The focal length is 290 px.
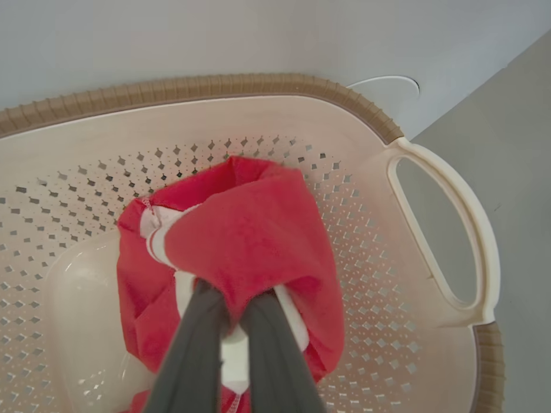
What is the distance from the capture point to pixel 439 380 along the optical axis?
6.22 inches

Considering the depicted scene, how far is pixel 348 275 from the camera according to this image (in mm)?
219

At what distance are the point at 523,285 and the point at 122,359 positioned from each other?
40.2 cm

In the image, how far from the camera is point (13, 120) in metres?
0.119

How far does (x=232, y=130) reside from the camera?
179 mm

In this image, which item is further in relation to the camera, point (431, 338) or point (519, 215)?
point (519, 215)

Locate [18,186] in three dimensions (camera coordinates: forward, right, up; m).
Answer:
(0.144, -0.146, 0.011)

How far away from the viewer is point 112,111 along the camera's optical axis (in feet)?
0.442

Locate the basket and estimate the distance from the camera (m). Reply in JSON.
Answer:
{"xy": [161, 90], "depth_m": 0.137}

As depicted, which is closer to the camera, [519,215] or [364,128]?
[364,128]

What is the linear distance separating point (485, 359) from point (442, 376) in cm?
2.6

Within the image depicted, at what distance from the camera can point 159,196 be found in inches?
7.63

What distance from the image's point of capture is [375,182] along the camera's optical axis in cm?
18.4

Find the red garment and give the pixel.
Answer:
(249,240)

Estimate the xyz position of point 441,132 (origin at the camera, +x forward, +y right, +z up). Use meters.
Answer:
(0.379, 0.207, 0.093)

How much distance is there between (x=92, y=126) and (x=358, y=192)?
0.163m

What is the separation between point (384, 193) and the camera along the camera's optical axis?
0.591ft

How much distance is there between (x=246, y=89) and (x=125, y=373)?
0.737 ft
